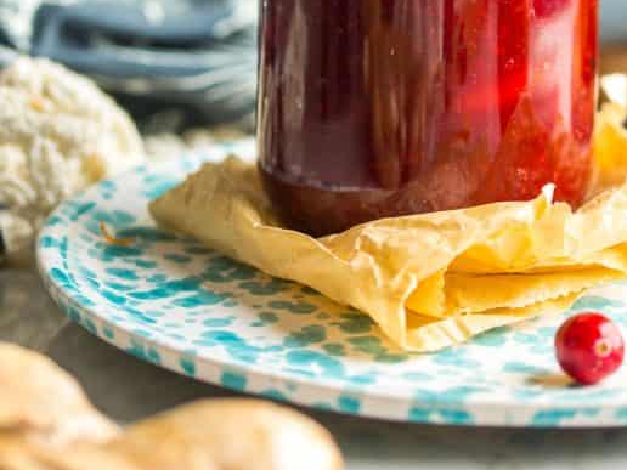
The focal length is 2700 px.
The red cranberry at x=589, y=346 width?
16 mm
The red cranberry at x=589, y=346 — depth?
618 mm
